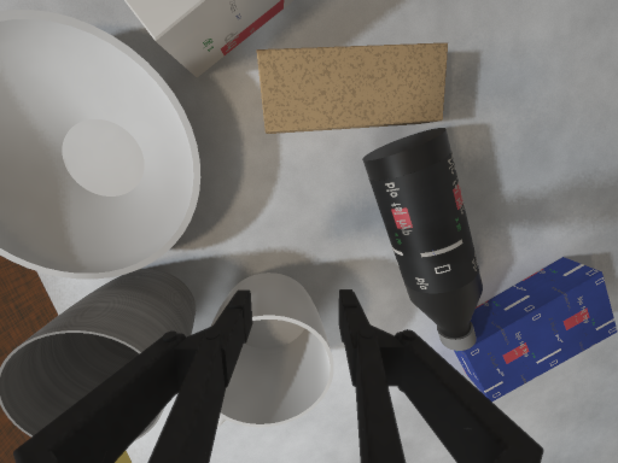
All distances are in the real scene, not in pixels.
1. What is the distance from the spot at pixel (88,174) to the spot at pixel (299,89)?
167mm
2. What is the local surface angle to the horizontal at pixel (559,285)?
90 degrees
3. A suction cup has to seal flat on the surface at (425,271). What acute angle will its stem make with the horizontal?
50 degrees
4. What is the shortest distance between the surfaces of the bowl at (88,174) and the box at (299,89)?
43mm
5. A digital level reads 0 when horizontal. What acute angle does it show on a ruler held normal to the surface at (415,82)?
90 degrees
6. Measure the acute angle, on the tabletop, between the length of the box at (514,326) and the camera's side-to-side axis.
31 degrees
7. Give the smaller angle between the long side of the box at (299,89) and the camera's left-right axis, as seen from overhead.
4 degrees
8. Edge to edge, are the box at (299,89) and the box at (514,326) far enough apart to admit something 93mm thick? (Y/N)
Y
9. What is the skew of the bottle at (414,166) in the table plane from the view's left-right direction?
67 degrees
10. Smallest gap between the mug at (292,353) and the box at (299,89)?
112mm
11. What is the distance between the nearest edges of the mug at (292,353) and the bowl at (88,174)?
57mm
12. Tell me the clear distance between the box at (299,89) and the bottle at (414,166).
5mm
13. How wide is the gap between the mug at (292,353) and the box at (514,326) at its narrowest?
132mm
